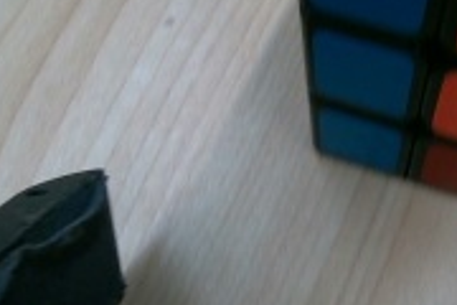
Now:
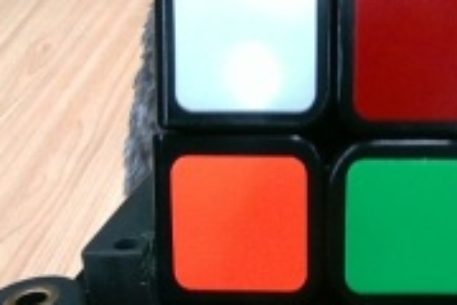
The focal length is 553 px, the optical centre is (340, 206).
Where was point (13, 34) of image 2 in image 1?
out of view
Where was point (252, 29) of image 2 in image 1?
out of view
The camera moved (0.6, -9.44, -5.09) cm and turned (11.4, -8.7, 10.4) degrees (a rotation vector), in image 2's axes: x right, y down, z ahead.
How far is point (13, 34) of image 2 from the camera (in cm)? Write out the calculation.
Same point in image 1: out of view, so can't triangulate
Depth ≈ 36.6 cm
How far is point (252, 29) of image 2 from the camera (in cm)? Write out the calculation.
Same point in image 1: out of view, so can't triangulate
Depth ≈ 6.6 cm
